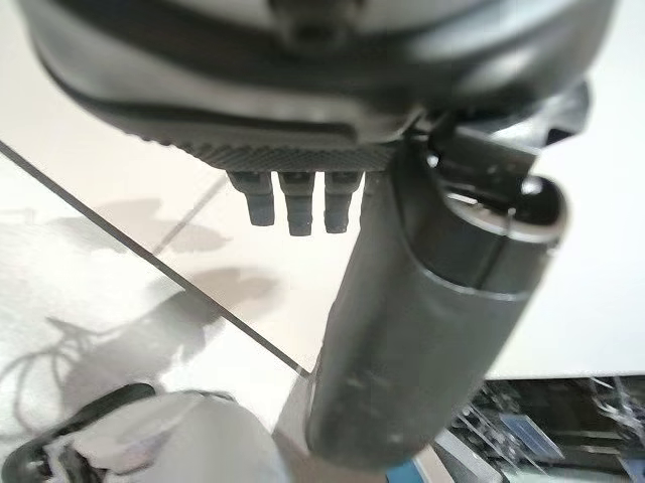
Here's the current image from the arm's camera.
Can you tell how far pixel (373, 123) is from the camera? Use cm. Roughly is fine.
=> Approx. 6 centimeters.
For this image, determine the depth of pixel (326, 456). Use cm. Roughly is fine.
=> Approx. 9 centimeters.
Pick the nearer of pixel (153, 344) and pixel (405, 433).
=> Pixel (405, 433).
I'd like the distance from the camera to pixel (354, 356). Use cm. Roughly is fine.
=> Approx. 7 centimeters.
